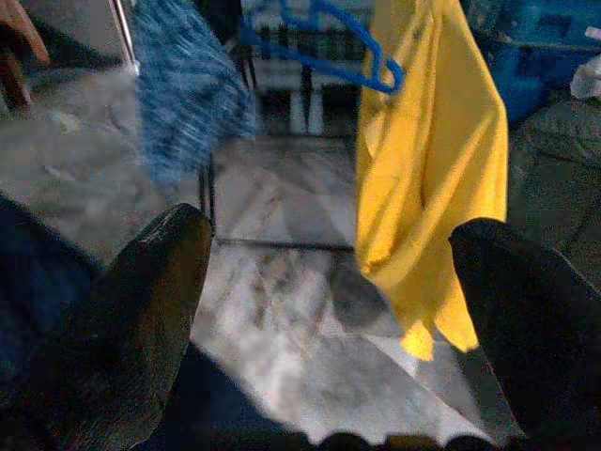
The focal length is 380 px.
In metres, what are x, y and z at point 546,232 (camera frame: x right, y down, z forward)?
(0.452, 0.021, 0.697)

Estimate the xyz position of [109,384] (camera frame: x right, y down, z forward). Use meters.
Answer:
(-0.030, 0.026, 0.060)

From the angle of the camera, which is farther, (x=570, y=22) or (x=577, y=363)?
(x=570, y=22)

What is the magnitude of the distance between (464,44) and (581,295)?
0.45 m

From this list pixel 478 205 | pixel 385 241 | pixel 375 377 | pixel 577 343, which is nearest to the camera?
pixel 577 343

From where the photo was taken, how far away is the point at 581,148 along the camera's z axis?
1.986 feet

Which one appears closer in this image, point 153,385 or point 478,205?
point 153,385

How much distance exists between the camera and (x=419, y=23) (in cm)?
43.5

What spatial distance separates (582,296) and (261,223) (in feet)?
3.90

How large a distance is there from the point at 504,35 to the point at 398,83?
41.5 cm

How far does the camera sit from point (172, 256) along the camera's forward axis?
0.08 meters

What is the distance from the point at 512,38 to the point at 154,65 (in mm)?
634

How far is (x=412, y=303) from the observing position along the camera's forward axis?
0.59 metres

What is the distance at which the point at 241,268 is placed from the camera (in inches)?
42.48

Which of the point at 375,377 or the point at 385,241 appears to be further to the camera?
the point at 375,377

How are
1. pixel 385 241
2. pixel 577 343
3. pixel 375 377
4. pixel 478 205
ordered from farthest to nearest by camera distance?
pixel 375 377
pixel 385 241
pixel 478 205
pixel 577 343

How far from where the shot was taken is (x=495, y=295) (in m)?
0.08

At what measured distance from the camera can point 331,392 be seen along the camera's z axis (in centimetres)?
80.2

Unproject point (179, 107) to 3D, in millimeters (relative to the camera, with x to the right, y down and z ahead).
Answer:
(-160, -152, 511)

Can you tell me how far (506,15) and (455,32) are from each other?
1.176 feet

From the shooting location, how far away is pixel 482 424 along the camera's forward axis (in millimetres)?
755

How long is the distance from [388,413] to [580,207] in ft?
1.70

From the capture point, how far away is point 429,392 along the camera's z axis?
80.5cm
